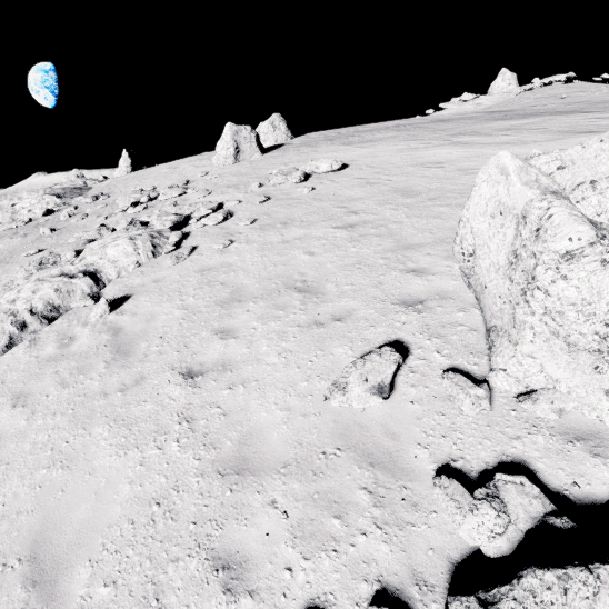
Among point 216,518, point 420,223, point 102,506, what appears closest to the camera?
point 216,518

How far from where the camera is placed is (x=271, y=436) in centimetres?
495

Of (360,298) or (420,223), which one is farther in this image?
(420,223)

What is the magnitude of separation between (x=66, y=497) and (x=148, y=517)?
1.46 meters

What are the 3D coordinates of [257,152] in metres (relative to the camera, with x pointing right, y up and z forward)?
(-3.11, 9.87, 23.54)

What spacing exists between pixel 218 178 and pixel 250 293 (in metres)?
14.1

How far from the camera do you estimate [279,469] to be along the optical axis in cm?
452

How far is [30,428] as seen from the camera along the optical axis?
604cm

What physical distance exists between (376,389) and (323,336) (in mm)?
1762

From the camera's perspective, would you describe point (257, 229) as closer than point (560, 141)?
Yes

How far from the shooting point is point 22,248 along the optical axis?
15.9 meters

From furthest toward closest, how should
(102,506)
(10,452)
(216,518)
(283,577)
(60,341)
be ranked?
(60,341)
(10,452)
(102,506)
(216,518)
(283,577)

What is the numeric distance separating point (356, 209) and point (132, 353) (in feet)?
25.3

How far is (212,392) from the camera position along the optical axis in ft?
19.2

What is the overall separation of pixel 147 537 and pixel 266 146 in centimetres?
2843

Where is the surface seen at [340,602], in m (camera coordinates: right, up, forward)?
(0.34, -2.85, 3.29)

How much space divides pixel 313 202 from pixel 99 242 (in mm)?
8114

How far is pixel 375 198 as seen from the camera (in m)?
11.8

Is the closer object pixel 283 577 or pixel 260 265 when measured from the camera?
pixel 283 577

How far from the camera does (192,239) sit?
39.9 feet

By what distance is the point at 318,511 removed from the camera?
4.00 m

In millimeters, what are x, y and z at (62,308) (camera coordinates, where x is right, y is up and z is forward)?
(-6587, -108, 9475)

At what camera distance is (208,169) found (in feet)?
77.1
